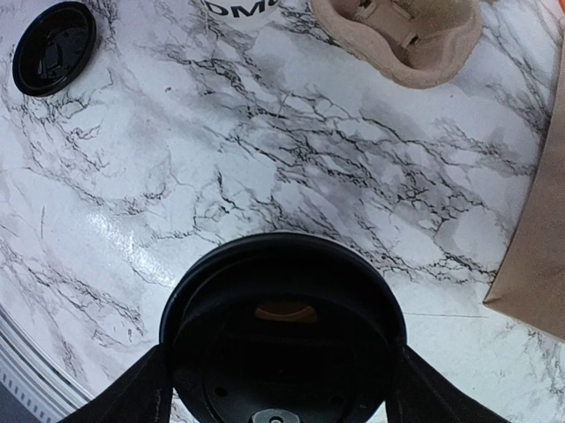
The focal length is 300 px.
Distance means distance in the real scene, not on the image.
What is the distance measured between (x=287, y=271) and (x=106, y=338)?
8.66 inches

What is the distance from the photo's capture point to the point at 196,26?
0.201 metres

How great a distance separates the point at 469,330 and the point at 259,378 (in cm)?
22.3

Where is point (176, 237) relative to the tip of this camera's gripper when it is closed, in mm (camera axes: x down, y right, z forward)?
(-31, -72, 118)

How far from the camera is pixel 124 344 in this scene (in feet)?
0.714

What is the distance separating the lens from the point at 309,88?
0.203 m

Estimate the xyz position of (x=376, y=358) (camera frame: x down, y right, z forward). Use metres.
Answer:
(0.046, 0.031, 0.082)

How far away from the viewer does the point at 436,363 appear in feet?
0.709

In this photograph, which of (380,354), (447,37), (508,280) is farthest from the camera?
(508,280)

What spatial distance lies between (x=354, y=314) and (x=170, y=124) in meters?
0.183

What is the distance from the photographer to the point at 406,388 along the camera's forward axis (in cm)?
7.5

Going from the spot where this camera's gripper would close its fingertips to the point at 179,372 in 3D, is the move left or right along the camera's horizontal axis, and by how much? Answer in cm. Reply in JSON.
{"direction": "left", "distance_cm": 3.3}

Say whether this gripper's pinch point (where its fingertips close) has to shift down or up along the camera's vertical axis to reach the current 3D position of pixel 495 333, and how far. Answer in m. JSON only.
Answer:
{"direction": "down", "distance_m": 0.063}

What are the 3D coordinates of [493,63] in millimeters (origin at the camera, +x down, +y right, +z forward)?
(-127, 191, 199)

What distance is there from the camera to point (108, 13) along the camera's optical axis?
0.200 meters

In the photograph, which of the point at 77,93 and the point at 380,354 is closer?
the point at 380,354

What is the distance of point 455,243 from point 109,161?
0.276m

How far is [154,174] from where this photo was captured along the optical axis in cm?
20.8

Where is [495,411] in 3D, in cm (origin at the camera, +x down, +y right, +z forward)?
(22.2, 24.2, 22.1)

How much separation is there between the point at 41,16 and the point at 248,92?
0.211m

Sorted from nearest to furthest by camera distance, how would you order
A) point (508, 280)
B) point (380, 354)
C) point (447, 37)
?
point (380, 354)
point (447, 37)
point (508, 280)

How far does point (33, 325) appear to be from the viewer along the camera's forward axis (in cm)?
21.9

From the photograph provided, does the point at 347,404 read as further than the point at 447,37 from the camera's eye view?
No

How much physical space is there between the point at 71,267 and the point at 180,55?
0.193 m

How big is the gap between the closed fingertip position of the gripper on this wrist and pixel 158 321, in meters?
0.158

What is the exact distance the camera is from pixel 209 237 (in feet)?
0.692
